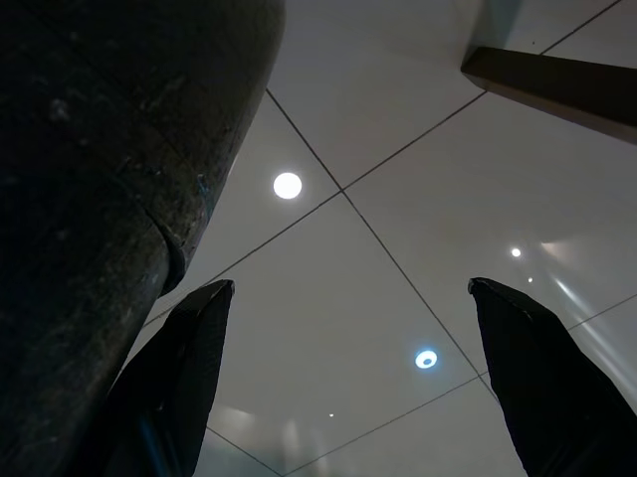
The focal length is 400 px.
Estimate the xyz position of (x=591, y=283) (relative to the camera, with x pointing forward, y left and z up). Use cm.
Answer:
(78.3, -53.4, -9.7)

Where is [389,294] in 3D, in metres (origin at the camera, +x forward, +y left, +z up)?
(0.773, -0.136, -0.116)

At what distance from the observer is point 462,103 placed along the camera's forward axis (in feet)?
2.001

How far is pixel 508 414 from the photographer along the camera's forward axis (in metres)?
0.093

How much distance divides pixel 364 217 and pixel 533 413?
2.099 ft

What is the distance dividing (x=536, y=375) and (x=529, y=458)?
1.9cm

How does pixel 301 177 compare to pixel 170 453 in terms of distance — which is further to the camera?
pixel 301 177

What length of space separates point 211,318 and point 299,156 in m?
0.593

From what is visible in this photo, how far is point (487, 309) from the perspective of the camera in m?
0.106

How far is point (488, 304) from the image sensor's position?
10.6cm

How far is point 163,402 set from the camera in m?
0.067

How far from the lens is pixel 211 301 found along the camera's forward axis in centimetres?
8.5

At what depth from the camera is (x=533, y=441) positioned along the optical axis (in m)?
0.081

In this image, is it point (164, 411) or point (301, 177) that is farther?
point (301, 177)

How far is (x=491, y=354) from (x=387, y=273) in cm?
66.3

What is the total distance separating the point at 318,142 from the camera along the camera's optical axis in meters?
0.650

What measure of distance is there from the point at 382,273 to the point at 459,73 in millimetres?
366

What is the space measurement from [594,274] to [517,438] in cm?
84.8

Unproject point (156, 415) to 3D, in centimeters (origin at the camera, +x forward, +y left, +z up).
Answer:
(6.5, 2.6, -3.0)

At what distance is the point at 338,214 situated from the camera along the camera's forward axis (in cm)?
71.5
